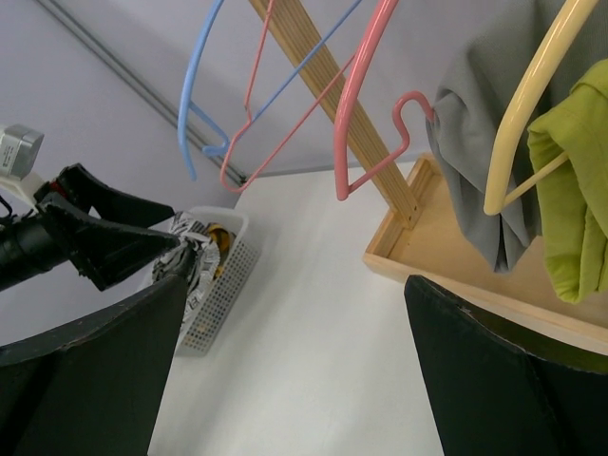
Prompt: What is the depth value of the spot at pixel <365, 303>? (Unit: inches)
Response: 25.4 inches.

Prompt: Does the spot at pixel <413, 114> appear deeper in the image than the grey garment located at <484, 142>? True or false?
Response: True.

